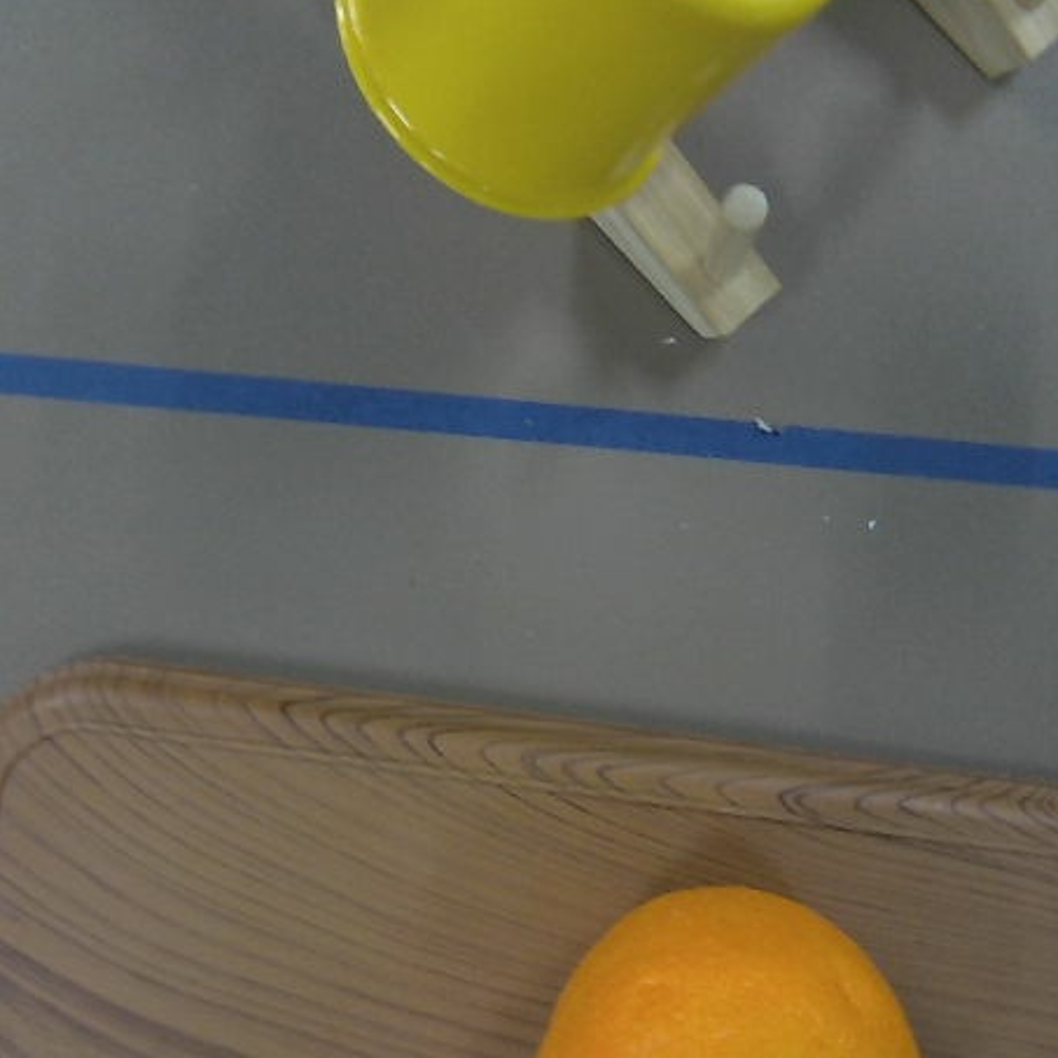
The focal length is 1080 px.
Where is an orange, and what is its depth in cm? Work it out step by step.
Position in the image: (713, 970)
Edges: (573, 972), (879, 972)
Size in the image = 879 - 573 = 306 px
Actual size ≈ 6.2 cm
Depth = focal length · actual size / size in the image = 1080 · 6.2 / 306 = 21.9 cm
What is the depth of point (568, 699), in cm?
26.3
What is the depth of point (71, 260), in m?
0.27
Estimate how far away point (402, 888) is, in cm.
24.4
